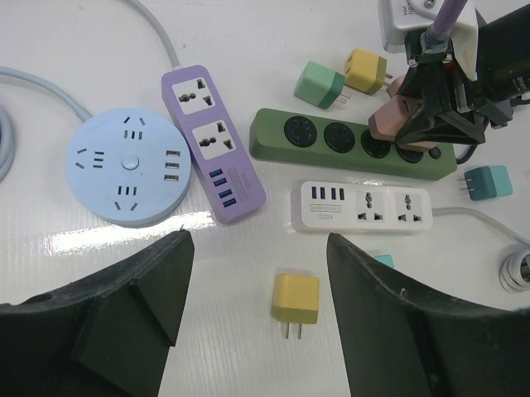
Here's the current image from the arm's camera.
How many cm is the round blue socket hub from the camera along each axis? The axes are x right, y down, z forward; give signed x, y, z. [-12.6, -3.2, 29.0]
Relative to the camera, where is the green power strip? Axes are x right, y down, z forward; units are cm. [2.0, -6.7, 33.6]
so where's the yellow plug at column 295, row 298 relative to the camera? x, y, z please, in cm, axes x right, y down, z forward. [2.5, 9.2, 30.8]
